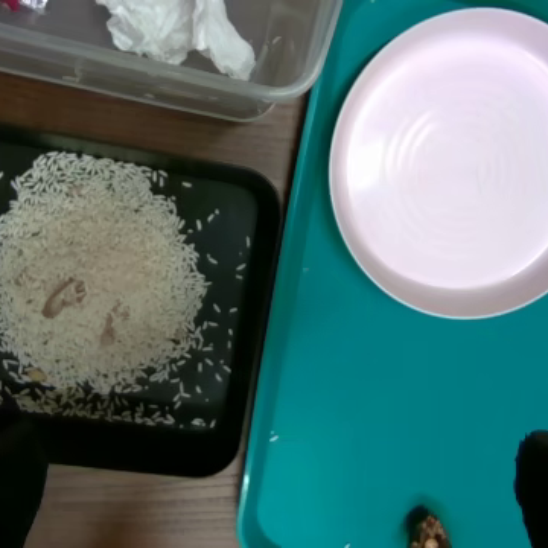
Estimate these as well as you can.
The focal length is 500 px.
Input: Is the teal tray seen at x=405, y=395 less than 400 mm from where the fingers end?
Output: yes
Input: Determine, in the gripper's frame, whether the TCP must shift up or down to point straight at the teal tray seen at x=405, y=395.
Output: down
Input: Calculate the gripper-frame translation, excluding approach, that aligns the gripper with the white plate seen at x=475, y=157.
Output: 124 mm right / 1 mm up
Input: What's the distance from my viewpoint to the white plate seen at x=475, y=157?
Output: 316 mm
